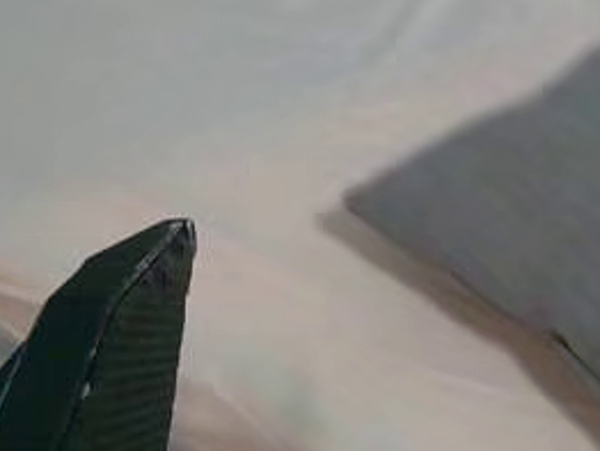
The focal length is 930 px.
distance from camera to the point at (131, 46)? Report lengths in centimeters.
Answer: 62.9 cm
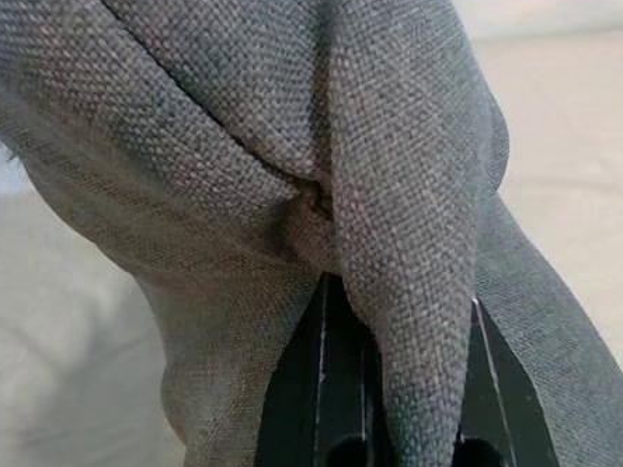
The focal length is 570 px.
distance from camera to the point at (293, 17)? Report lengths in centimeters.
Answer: 6.9 cm
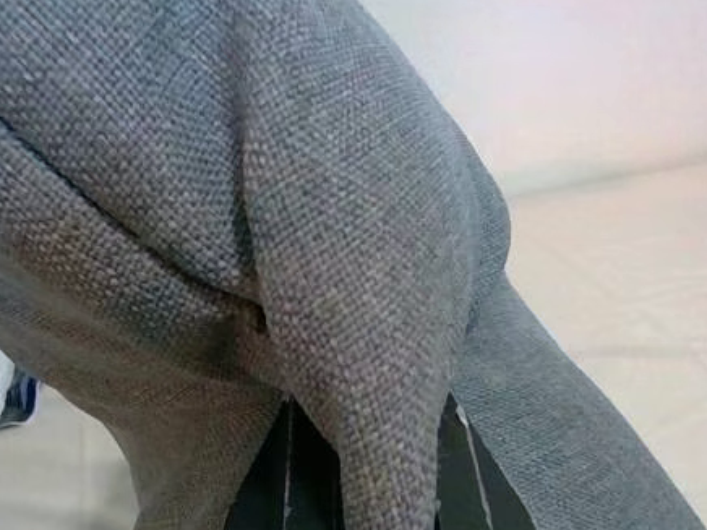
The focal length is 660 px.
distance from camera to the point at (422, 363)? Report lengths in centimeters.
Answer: 6.8 cm
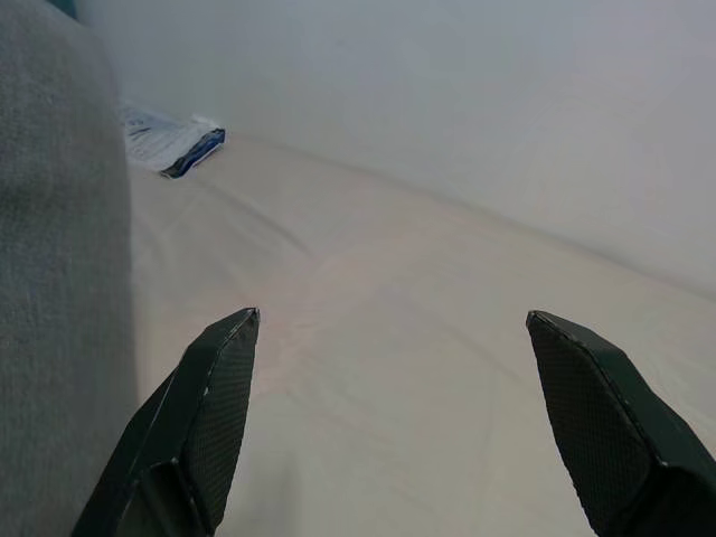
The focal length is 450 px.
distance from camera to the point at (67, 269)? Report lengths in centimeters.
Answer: 17.1 cm
